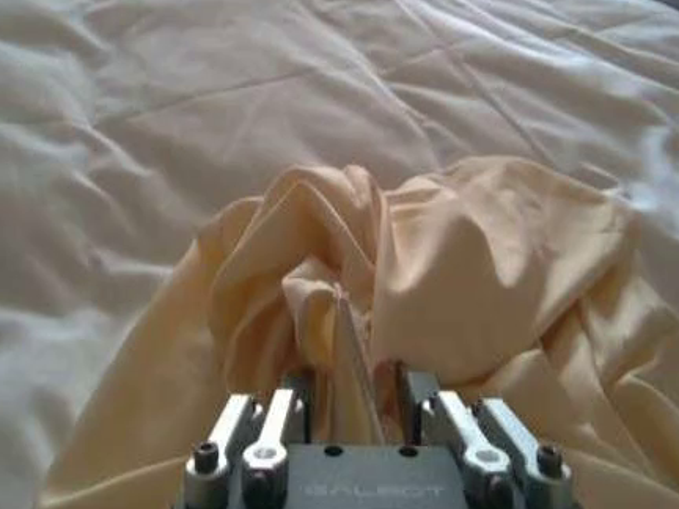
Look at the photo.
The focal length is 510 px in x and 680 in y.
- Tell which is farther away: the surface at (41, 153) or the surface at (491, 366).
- The surface at (41, 153).
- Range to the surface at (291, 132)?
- About 44.4 centimetres.
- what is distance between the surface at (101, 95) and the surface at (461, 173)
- About 33.1 centimetres.
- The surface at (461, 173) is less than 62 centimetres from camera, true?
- Yes.
